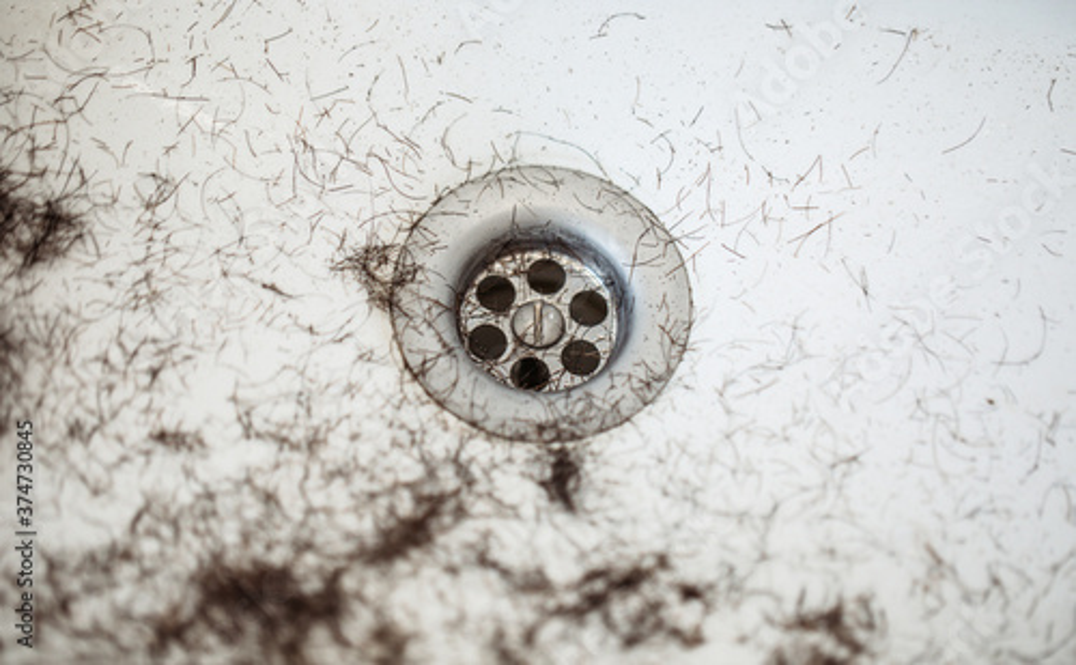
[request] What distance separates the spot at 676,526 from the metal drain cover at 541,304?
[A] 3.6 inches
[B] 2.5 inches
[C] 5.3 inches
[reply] B
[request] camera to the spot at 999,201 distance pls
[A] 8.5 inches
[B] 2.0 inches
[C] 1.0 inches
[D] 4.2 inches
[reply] A
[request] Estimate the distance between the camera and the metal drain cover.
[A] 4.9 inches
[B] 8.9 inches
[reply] B
